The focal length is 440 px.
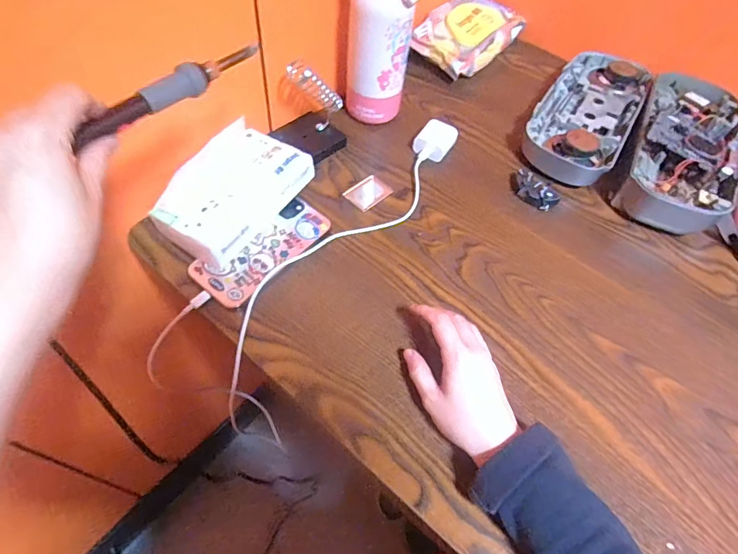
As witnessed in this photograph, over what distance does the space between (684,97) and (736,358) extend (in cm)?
39.1

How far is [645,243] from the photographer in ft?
1.694

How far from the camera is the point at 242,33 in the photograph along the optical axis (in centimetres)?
51.7

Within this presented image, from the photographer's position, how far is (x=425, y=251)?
483mm

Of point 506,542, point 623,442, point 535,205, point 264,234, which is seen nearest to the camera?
point 506,542

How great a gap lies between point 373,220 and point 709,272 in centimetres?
38.8

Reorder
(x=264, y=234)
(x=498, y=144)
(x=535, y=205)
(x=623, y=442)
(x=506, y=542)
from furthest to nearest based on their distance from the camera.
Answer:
1. (x=498, y=144)
2. (x=535, y=205)
3. (x=264, y=234)
4. (x=623, y=442)
5. (x=506, y=542)

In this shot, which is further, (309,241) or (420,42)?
(420,42)

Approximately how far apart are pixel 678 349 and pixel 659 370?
0.122 ft

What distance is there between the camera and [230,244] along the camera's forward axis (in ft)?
1.402

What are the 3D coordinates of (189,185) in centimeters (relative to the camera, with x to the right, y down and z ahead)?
(-17.6, -9.0, 43.1)

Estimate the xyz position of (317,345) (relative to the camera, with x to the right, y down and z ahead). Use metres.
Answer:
(-0.048, 0.064, 0.415)

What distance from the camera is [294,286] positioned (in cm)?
44.6

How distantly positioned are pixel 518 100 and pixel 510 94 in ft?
0.063

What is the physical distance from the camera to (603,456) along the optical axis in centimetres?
38.1

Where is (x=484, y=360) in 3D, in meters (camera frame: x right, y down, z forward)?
(0.099, 0.071, 0.378)

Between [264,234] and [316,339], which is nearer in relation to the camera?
[316,339]

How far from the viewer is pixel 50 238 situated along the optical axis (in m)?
0.217

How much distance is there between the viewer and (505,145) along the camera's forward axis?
1.935ft

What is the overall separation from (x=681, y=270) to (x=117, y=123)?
1.854 ft

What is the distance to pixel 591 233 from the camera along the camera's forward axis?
1.716 feet

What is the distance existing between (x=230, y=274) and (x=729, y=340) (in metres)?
0.514

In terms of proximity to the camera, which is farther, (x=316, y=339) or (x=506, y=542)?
(x=316, y=339)
